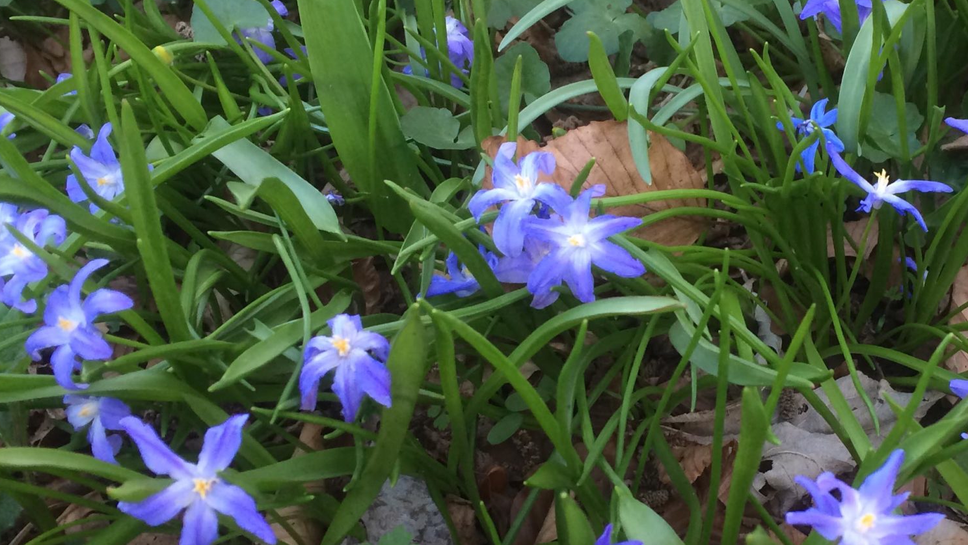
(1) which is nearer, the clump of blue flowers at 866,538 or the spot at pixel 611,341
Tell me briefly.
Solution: I'd say the clump of blue flowers at 866,538.
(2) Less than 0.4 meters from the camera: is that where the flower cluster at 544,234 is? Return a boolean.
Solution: True
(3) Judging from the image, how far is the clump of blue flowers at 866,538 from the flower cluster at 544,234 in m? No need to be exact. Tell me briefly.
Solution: Around 0.11 meters, point to point.
